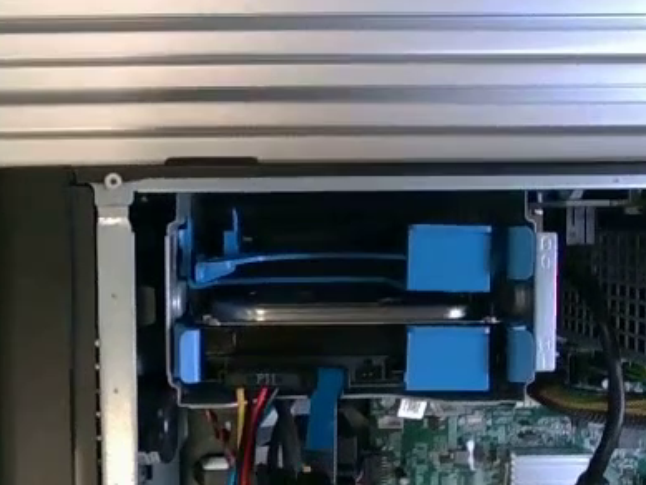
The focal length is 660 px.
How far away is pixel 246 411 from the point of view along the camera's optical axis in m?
0.201

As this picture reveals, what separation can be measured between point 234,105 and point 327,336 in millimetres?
189

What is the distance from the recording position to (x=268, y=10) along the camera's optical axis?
364 mm

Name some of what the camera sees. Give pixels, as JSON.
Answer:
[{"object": "blue data cable", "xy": [326, 416]}]

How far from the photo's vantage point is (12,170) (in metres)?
0.184

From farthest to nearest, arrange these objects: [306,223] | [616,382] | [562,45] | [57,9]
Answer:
1. [562,45]
2. [57,9]
3. [616,382]
4. [306,223]

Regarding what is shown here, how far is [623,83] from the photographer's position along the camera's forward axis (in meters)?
0.390

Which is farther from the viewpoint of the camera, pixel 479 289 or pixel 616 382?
pixel 616 382

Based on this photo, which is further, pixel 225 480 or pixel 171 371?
pixel 225 480

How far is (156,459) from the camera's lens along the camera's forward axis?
0.223 m

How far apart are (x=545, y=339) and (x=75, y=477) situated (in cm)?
15.3

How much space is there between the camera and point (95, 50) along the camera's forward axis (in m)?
0.353

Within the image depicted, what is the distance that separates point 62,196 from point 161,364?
6.3 cm

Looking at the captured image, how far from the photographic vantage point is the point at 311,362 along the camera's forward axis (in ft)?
0.694

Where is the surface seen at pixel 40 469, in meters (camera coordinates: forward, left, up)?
(0.186, 0.084, -0.068)

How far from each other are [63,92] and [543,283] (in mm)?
271

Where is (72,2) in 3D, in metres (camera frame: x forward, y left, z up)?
(0.351, 0.140, 0.135)

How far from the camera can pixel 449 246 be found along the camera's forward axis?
0.213 m
